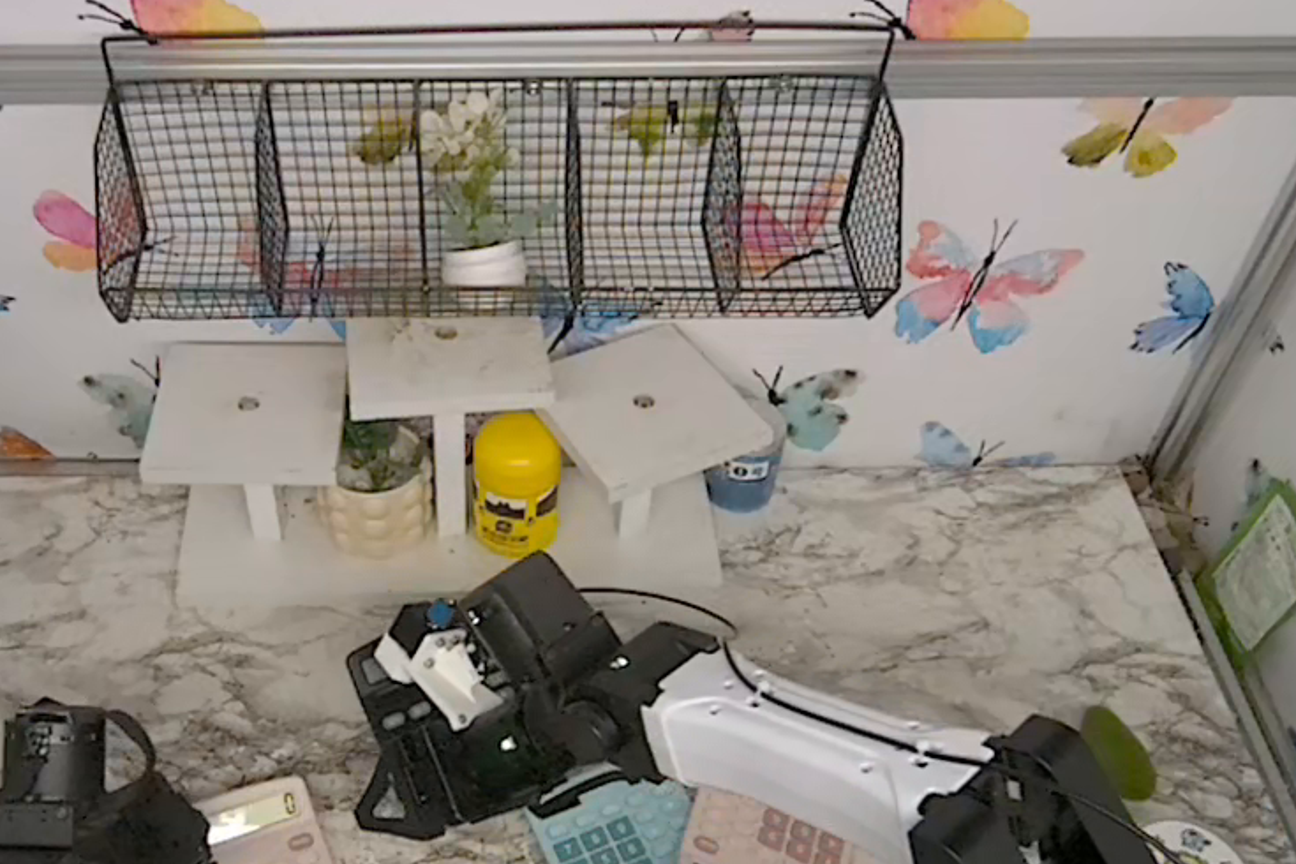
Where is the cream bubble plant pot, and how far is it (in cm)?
(379, 501), 109.8 cm
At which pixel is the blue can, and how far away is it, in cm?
(746, 484), 116.9 cm
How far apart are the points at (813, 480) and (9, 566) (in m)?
0.73
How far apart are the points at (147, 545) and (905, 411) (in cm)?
69.0
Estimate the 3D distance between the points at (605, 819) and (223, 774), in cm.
29.6
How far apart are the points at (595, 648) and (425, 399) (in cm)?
28.0
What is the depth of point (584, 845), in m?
0.96
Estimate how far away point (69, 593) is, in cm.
114.5
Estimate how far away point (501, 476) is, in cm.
109.0
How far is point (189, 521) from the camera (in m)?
1.18
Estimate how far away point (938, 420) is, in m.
1.21
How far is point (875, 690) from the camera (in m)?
1.07
